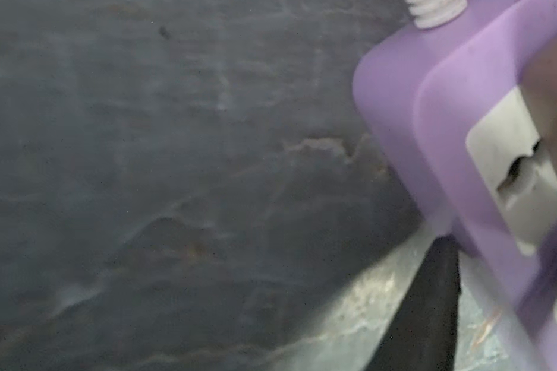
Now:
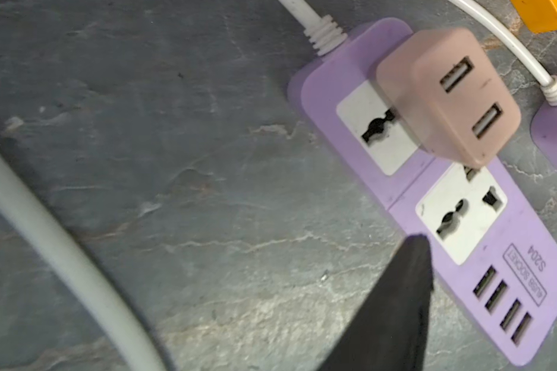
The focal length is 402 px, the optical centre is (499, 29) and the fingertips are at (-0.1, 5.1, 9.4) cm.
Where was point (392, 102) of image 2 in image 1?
out of view
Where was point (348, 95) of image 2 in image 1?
[488, 113]
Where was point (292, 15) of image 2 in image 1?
out of view
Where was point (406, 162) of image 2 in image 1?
[549, 234]
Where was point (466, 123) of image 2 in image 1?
out of view
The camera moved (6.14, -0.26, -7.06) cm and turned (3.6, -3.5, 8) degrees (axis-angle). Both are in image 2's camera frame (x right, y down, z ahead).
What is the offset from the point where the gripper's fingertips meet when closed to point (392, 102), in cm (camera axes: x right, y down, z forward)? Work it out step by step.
Match in image 1: out of view, so can't triangulate
Estimated depth: about 14.5 cm
Right of the camera = (x - centre x) * depth / focal length = (392 - 499) * 14.5 / 402 = -3.9 cm
Down from the camera = (y - centre y) * depth / focal length = (102 - 29) * 14.5 / 402 = 2.6 cm
From the fingertips = (right, down, depth) - fingertips = (-3.9, 2.6, 14.5) - (-0.1, 5.1, 9.4) = (-3.8, -2.5, 5.1) cm
Between the fingers? no
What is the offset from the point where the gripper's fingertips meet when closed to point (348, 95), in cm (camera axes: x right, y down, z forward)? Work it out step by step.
Match in image 1: (488, 113)
Lens distortion: small
With the camera's turn undone = (488, 113) rotated by (-3.6, 3.5, -8) degrees = (526, 139)
Parallax in x = 526 - 348 = 178 px
Pixels from centre = 526 - 499 = 27 px
Depth = (focal length * move right - pixels from centre * move ahead) / parallax = (402 * 6.14 - 27 * (-7.06)) / 178 = (2468.28 - (-190.62)) / 178 = 2658.9 / 178 = 14.9 cm
Right of the camera = (x - centre x) * depth / focal length = (348 - 499) * 14.9 / 402 = -5.6 cm
Down from the camera = (y - centre y) * depth / focal length = (95 - 29) * 14.9 / 402 = 2.4 cm
From the fingertips = (right, down, depth) - fingertips = (-5.6, 2.4, 14.9) - (-0.1, 5.1, 9.4) = (-5.5, -2.7, 5.5) cm
Between the fingers? no
